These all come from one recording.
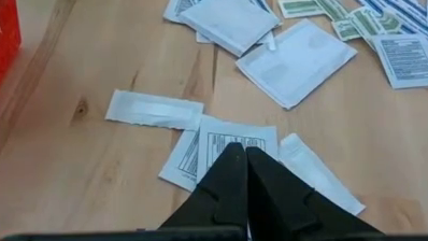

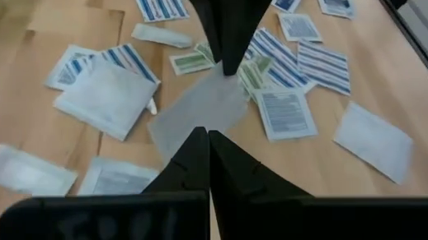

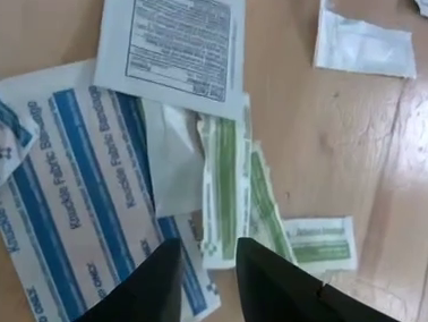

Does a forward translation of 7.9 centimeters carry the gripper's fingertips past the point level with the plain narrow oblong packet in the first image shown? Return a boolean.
False
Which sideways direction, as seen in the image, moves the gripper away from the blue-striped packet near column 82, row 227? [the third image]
Right
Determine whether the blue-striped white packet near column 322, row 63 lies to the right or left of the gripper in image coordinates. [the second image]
Right
